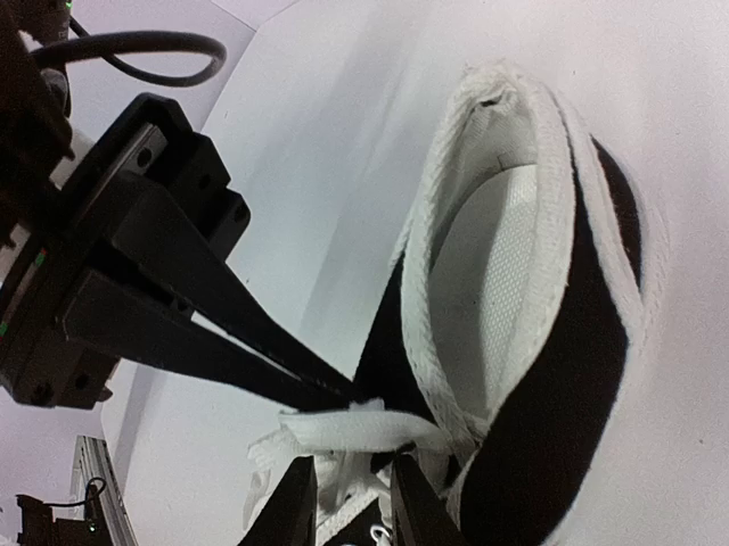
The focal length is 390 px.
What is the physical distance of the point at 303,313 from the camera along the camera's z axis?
0.746 feet

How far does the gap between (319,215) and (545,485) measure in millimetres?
207

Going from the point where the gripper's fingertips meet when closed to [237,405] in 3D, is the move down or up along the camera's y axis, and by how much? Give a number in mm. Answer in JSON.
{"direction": "down", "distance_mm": 37}

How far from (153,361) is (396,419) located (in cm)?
6.1

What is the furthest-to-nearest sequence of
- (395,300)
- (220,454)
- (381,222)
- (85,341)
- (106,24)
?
1. (106,24)
2. (220,454)
3. (381,222)
4. (395,300)
5. (85,341)

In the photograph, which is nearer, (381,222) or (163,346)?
(163,346)

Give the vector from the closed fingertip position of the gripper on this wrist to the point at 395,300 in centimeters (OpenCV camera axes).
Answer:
(1.2, -4.4, 1.7)

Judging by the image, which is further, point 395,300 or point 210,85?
point 210,85

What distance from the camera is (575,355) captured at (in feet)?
0.22

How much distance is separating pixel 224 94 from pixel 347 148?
38.5cm

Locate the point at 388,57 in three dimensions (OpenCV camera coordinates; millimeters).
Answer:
(23, -156, 252)

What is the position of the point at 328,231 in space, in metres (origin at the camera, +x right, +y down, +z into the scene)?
(-0.017, -0.025, 0.234)

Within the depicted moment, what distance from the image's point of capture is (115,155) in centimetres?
10.0

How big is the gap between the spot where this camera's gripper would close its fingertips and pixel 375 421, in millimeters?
17

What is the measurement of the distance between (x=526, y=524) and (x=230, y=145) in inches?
17.44

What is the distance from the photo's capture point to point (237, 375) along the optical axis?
87mm

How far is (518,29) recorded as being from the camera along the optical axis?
0.18m

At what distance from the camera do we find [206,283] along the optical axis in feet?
0.30

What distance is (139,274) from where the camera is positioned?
9.7 centimetres

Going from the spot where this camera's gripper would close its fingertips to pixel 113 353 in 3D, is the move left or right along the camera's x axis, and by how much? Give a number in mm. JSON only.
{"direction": "left", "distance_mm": 58}

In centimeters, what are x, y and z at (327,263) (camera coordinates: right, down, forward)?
(-1.7, -0.6, 22.6)

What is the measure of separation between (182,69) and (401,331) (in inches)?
23.23

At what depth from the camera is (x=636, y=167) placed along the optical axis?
0.389 feet

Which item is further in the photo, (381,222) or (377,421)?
(381,222)

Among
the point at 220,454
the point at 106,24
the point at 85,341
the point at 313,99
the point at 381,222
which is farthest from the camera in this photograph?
the point at 106,24

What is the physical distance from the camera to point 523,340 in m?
0.06

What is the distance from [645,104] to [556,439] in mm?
139
